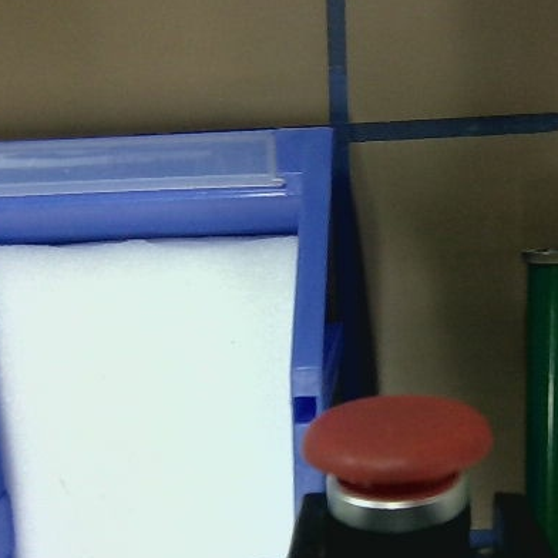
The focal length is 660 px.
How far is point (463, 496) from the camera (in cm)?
14.0
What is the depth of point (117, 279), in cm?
34.3
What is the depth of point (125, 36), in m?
0.35
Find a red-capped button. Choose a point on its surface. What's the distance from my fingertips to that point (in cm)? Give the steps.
Where the fingertips would meet: pixel (422, 531), depth ≈ 16.0 cm
Red-capped button: pixel (385, 444), depth ≈ 14.3 cm
Ahead = object depth - fingertip depth = 14.3 - 16.0 = -1.7 cm
Right of the fingertips ≈ -0.9 cm
Down from the fingertips ≈ -2.5 cm
Total distance = √(ahead² + right² + down²) = √((-1.7)² + (-0.9)² + (-2.5)²) = 3.2 cm
